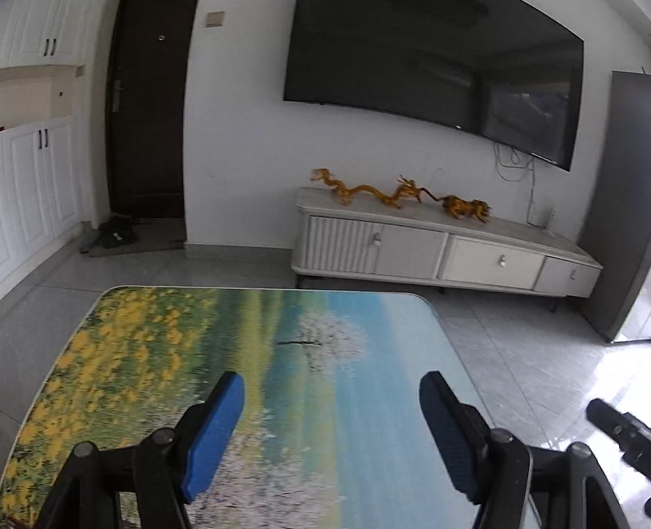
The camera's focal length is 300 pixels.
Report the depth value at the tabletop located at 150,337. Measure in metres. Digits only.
0.365
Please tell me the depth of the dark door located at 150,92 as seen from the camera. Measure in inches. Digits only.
63.8
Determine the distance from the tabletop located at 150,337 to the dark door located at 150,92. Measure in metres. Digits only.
2.093
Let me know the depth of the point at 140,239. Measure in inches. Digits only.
68.0
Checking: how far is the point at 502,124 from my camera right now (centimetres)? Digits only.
119.1
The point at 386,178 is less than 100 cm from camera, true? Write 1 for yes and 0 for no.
0
